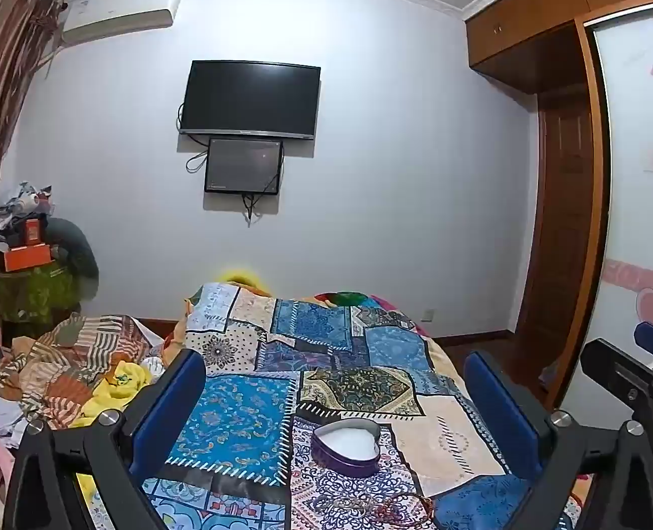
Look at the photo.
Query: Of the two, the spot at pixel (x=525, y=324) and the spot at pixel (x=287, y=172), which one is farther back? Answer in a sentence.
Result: The spot at pixel (x=525, y=324) is further away.
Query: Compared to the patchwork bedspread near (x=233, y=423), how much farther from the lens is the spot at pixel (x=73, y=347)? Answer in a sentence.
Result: It's 0.41m farther away.
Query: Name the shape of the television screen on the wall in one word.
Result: Rectangular
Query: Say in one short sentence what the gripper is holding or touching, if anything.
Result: The gripper doesn't appear to be holding anything.
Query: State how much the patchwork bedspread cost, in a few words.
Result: Can't tell from the photo
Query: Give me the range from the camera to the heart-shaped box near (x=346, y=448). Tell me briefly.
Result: 0.37m or so.
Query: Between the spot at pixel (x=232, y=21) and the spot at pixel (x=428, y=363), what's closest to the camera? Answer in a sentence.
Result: It's the spot at pixel (x=428, y=363).
